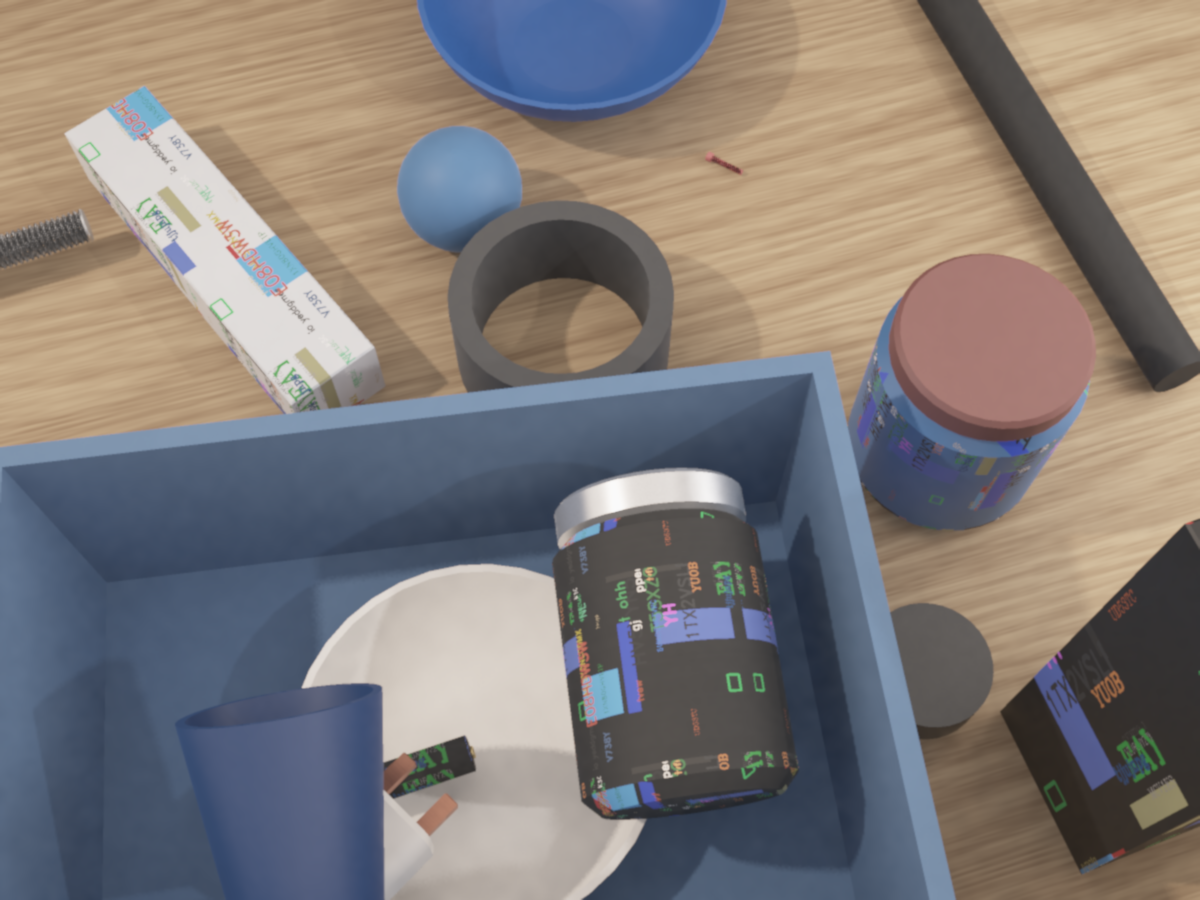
measured depth of the jar located at (669, 647): 48cm
point (713, 510) camera range: 50cm
point (293, 679) vs point (720, 566) depth delta: 9cm
the ball located at (457, 185) depth: 63cm
depth reading for point (806, 738): 57cm
